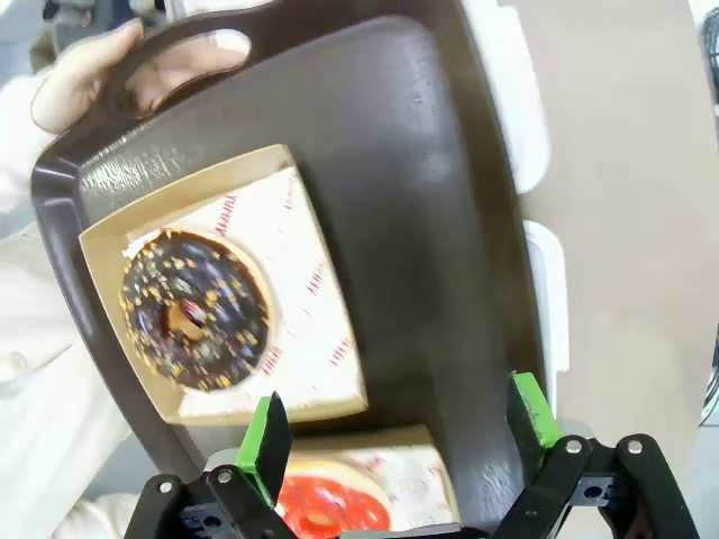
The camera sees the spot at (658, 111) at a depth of 32.4 centimetres.
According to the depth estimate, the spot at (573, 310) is 41.6 centimetres from the camera.
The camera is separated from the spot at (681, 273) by 37.6 centimetres.
